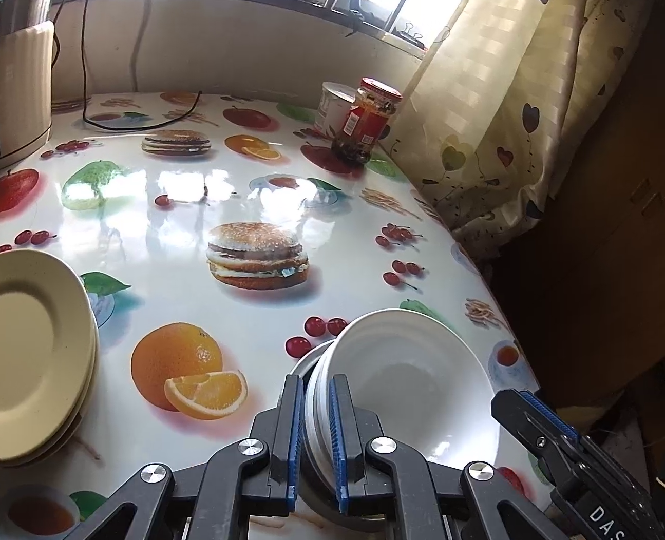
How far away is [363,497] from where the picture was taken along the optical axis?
0.058 m

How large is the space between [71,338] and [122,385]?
0.046 m

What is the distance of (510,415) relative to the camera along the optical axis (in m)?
0.132

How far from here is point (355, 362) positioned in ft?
0.483

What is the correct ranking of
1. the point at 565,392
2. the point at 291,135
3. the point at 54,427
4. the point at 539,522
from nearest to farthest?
the point at 539,522
the point at 54,427
the point at 291,135
the point at 565,392

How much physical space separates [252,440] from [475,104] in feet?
2.117

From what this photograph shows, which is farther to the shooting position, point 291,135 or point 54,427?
point 291,135

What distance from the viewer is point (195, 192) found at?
0.303 m

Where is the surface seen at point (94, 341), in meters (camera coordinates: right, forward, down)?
(-0.147, 0.151, 0.040)

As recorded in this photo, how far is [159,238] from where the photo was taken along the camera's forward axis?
0.246 meters

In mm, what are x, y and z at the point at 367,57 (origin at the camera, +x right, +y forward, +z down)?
(82, 568, -462)

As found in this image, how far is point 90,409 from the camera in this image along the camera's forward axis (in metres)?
0.139

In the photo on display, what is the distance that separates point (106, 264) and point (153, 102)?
369 mm

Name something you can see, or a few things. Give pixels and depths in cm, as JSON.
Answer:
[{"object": "white tub", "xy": [333, 107], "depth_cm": 47.8}]

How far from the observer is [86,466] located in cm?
11.5

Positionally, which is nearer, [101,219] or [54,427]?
[54,427]

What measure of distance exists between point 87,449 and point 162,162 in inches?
12.09

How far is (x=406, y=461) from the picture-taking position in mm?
67
